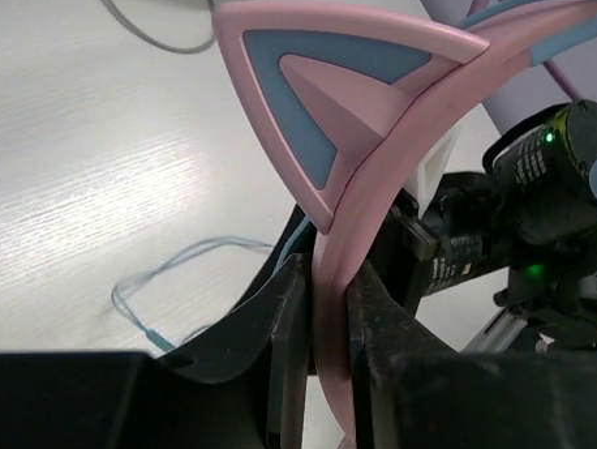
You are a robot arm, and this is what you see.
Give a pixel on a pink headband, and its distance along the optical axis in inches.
x=365, y=204, 4.6 inches
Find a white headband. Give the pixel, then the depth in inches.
This image doesn't seem to have a white headband in it.
